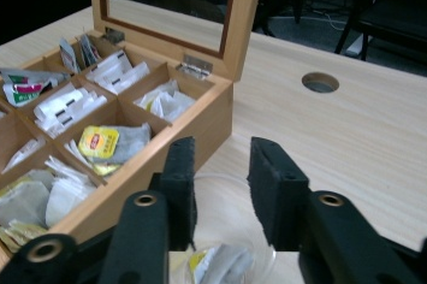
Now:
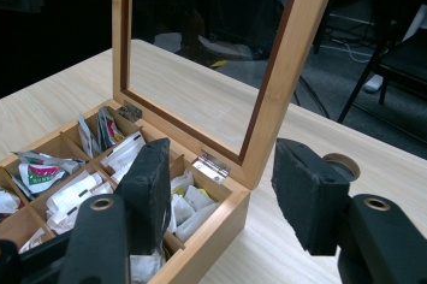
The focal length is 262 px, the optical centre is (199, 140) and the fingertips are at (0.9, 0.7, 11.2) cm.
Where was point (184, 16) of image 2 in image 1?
out of view
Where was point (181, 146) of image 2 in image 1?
[165, 57]
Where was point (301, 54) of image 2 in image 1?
out of view
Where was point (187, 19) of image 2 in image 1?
out of view
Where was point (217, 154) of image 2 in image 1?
[198, 54]
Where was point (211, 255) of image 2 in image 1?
[203, 146]
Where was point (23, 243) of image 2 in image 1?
[14, 152]
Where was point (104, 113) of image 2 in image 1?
[86, 40]
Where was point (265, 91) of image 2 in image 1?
out of view
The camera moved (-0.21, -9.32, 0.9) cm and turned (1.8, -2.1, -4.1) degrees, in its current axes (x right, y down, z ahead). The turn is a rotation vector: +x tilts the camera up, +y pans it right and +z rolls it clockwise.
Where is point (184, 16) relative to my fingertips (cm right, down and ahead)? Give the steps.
Same point in image 1: out of view, so can't triangulate
Estimated depth ≈ 25.2 cm
Right of the camera = (x − centre x) × depth / focal length = (184 − 199) × 25.2 / 262 = -1.4 cm
Down from the camera = (y − centre y) × depth / focal length = (16 − 140) × 25.2 / 262 = -11.9 cm
Offset = (right, down, depth) − fingertips = (-1.4, -11.9, 25.2) − (0.9, 0.7, 11.2) = (-2.3, -12.6, 14.0) cm
Would the fingertips close on that exact spot? no
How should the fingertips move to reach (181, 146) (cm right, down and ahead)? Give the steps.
Same point in image 1: (165, 57)
Lens distortion: small
Without the rotation = (165, 57) rotated by (-1.8, 2.1, 4.1) degrees = (181, 64)
Shift in y = 64 − 146 = -82 px
Pixels from centre = 64 − 140 = -76 px
Depth = (focal length × move down − pixels from centre × move ahead) / shift = (262 × (-9.32) − (-76) × 0.9) / (-82) = (-2441.84 − (-68.4)) / (-82) = -2373.44 / (-82) = 28.9 cm
Right of the camera = (x − centre x) × depth / focal length = (181 − 199) × 28.9 / 262 = -2.0 cm
Down from the camera = (y − centre y) × depth / focal length = (146 − 140) × 28.9 / 262 = 0.7 cm
Offset = (right, down, depth) − fingertips = (-2.0, 0.7, 28.9) − (0.9, 0.7, 11.2) = (-2.9, 0.0, 17.7) cm
Would the fingertips close on that exact spot? no
